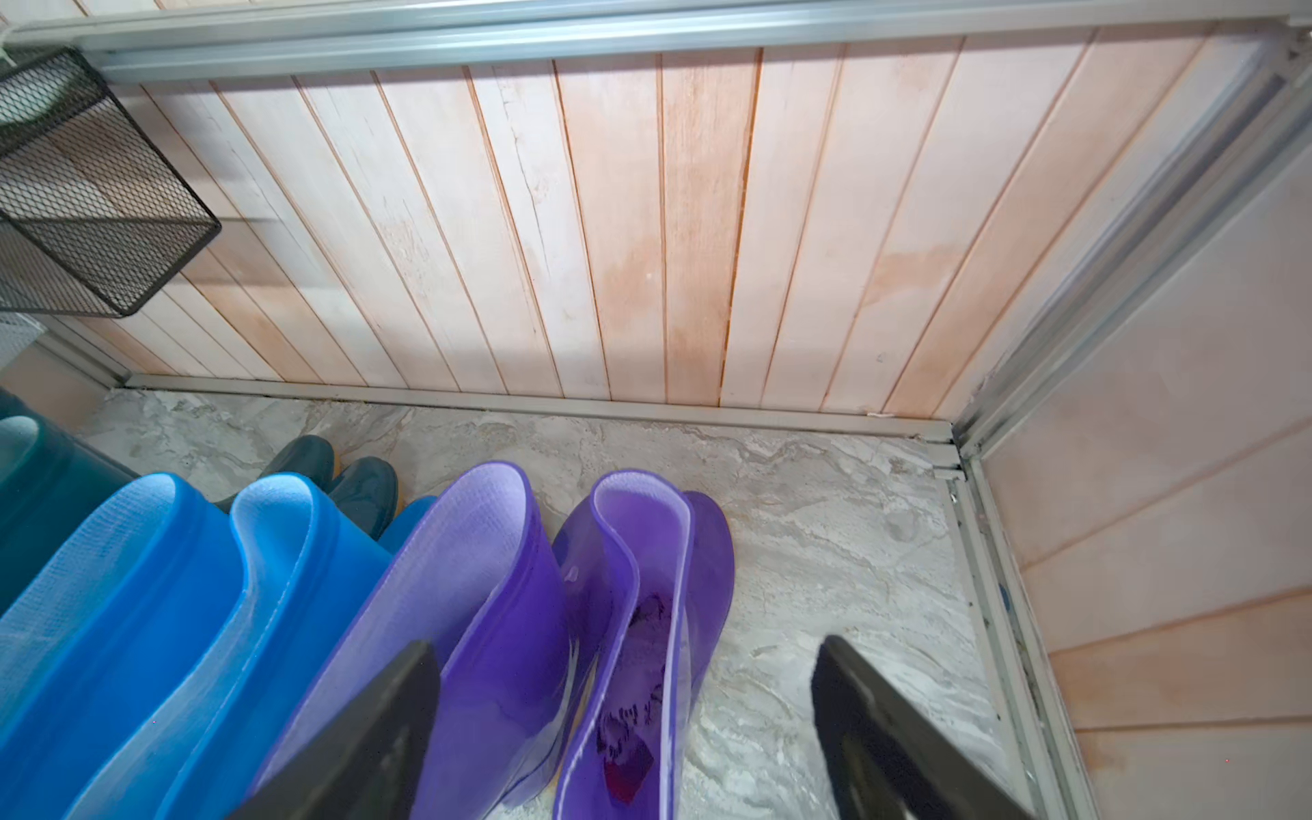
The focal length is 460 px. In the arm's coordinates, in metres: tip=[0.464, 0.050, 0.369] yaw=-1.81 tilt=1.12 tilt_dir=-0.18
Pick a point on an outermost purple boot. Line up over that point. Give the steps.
Outermost purple boot: at (475, 579)
Going straight down, the gripper lands at: (681, 755)
Gap right in the picture ≈ -0.090 m
Gap up in the picture ≈ 0.056 m
Picture right, in the arm's axes = (cos(yaw), sin(yaw)) = (cos(-1.81), sin(-1.81)) = (-0.237, -0.972)
Picture up, in the arm's axes = (-sin(yaw), cos(yaw)) = (0.972, -0.237)
Move = gap right × picture right + gap up × picture up = -0.090 × (-0.237, -0.972) + 0.056 × (0.972, -0.237) = (0.076, 0.074) m
Goal = tip + move = (0.464, 0.050) + (0.076, 0.074) = (0.540, 0.124) m
Length of the move = √(0.076² + 0.074²) = 0.106 m
Already lined up (within 0.02 m)? 0.106 ≥ 0.02, so no
